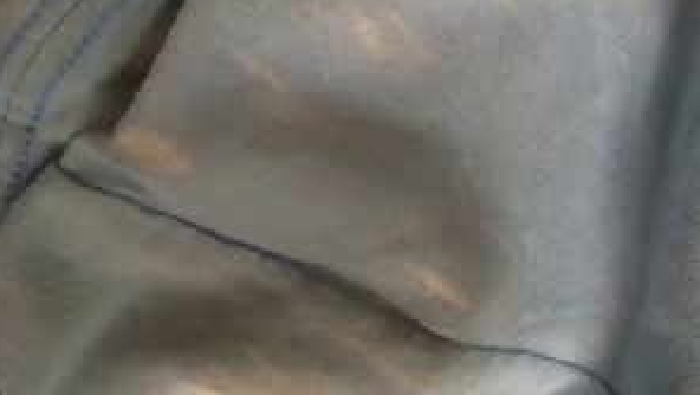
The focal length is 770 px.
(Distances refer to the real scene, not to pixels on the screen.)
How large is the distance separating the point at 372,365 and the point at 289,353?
0.015 metres

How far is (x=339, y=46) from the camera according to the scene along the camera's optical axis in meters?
0.121

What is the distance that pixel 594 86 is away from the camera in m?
0.138

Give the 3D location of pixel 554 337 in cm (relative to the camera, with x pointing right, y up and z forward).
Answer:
(4.1, -2.8, 15.5)

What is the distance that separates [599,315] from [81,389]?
0.101 m

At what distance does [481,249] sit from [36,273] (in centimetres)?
7.9

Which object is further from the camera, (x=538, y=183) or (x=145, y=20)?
(x=538, y=183)

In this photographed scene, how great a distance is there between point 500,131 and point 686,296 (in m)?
0.043

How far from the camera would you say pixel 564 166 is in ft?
0.477

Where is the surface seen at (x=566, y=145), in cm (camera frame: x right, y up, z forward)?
(4.1, 1.0, 14.3)

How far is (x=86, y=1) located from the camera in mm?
113

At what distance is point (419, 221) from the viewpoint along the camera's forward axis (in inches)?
5.24

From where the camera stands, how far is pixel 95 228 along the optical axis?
0.442 ft

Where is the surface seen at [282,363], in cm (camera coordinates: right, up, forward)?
(-1.2, -3.0, 14.1)

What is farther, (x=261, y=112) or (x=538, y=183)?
(x=538, y=183)

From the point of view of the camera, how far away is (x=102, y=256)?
0.138 m

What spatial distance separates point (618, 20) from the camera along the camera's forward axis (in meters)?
0.132

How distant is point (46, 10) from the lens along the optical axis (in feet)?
0.369

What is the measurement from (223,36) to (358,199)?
0.115ft

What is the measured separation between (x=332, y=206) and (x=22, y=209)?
0.053 meters
